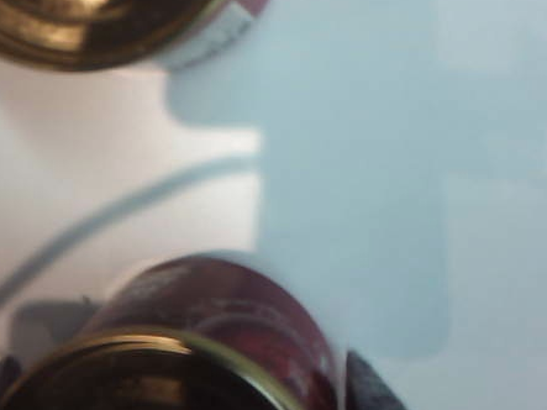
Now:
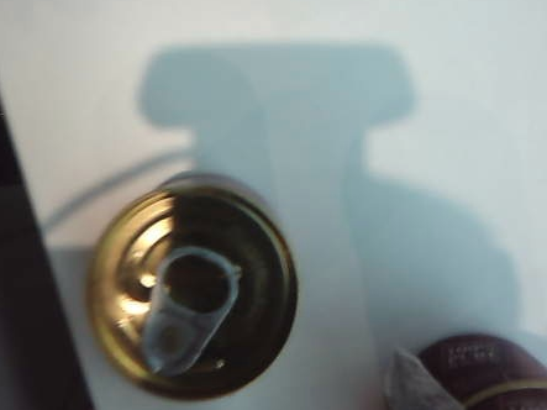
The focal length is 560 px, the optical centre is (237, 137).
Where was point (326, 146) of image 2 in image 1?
out of view
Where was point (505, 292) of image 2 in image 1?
out of view
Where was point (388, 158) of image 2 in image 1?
out of view
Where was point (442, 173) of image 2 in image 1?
out of view
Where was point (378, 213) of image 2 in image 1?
out of view
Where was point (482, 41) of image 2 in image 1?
out of view
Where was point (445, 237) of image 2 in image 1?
out of view
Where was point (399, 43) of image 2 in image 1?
out of view
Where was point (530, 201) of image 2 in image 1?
out of view
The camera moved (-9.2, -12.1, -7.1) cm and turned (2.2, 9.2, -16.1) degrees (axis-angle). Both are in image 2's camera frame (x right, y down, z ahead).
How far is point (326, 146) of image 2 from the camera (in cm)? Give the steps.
Same point in image 1: out of view, so can't triangulate
Estimated depth ≈ 17.6 cm
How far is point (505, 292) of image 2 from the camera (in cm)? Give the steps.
Same point in image 1: out of view, so can't triangulate
Estimated depth ≈ 17.6 cm
